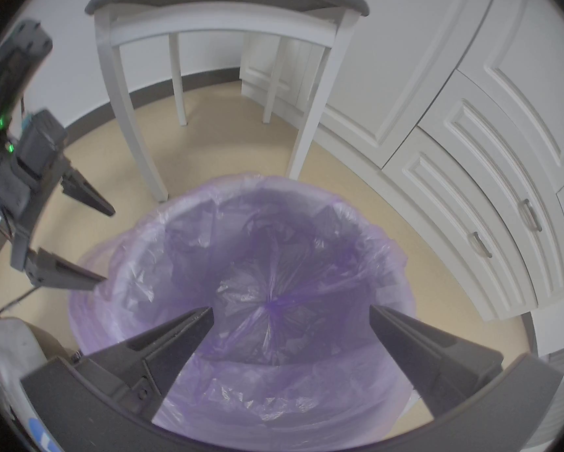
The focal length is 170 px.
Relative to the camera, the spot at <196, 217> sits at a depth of thirteen centimetres.
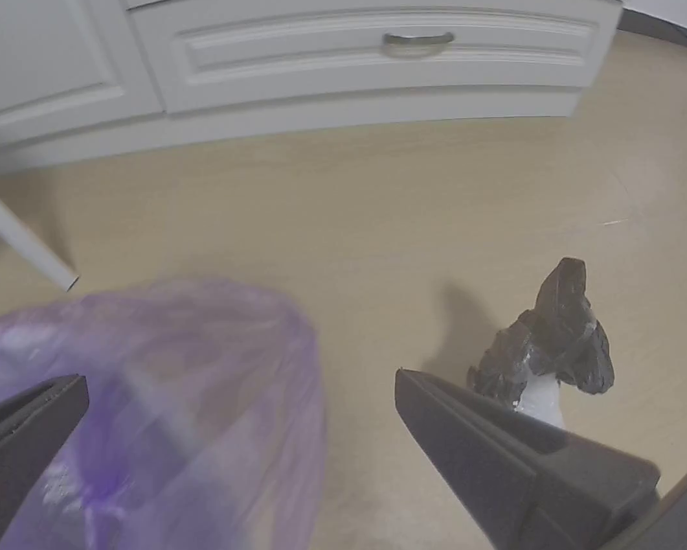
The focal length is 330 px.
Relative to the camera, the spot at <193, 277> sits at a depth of forty-one centimetres.
